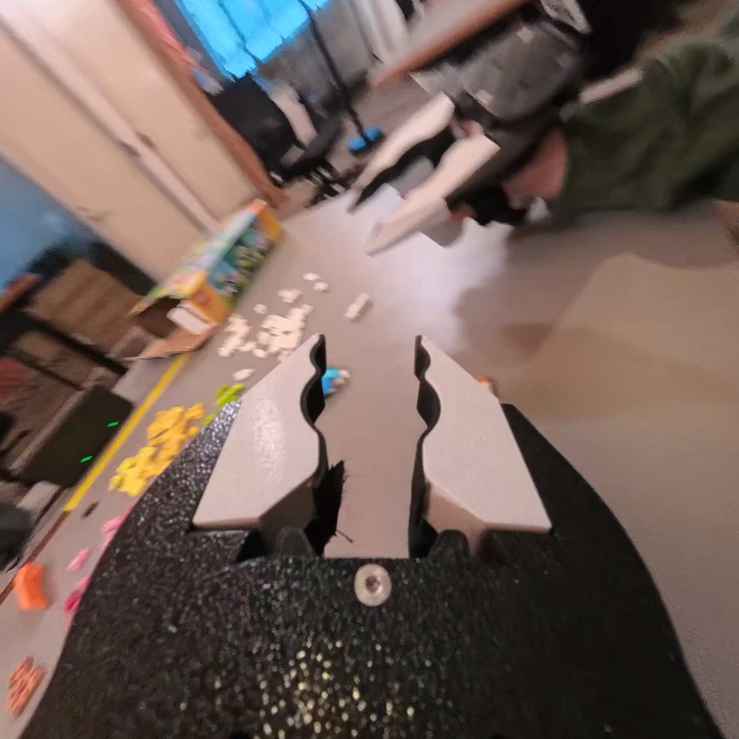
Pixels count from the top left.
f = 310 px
Operator: Distance from camera: which is greater, point (160, 179) or point (731, 308)?
Robot: point (160, 179)
Operator: Please tell me the depth of point (96, 216) as seen from the camera. I need it in millimeters.
Robot: 3179
Operator: Tell me the distance from the camera to point (383, 476). I need it in millimeters.
Robot: 202
Operator: Is it point (601, 196) or point (510, 486) that's farther from the camera?
Robot: point (601, 196)
Operator: What depth would a depth sensor at the camera report for point (695, 16), in millimeters?
Robot: 1647
Operator: Between point (96, 216) and point (510, 486), what's the distance, in millimeters?
Robot: 4496
